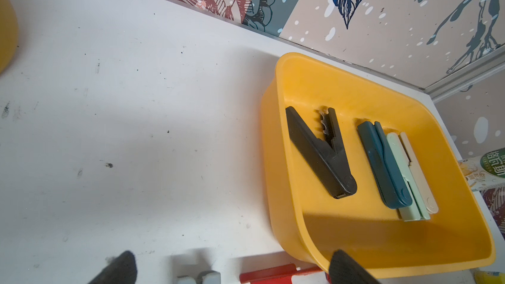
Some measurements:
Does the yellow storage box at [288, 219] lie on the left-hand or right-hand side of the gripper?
Right.

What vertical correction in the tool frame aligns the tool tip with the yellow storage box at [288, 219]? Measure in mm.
51 mm down.

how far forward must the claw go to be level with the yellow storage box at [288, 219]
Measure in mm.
74 mm.

